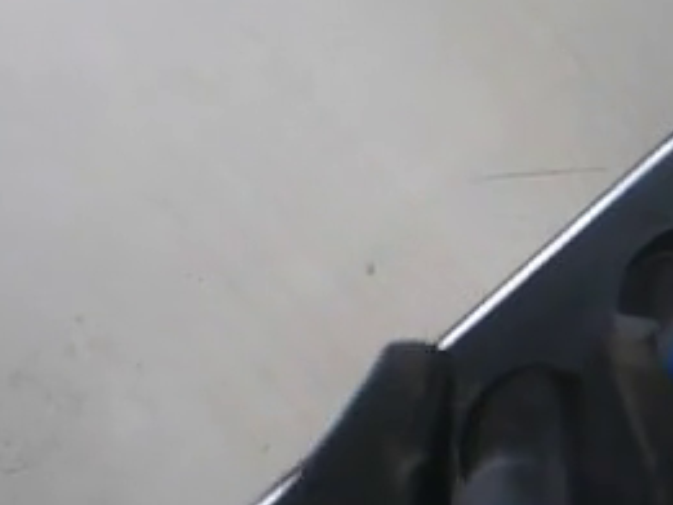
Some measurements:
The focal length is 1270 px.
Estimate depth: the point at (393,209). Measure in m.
0.24 metres
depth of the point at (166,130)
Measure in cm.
25 centimetres
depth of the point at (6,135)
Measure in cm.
26 centimetres
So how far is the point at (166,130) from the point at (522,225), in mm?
71 millimetres
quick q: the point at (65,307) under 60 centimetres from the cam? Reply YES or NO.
YES
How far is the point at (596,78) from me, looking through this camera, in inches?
9 inches
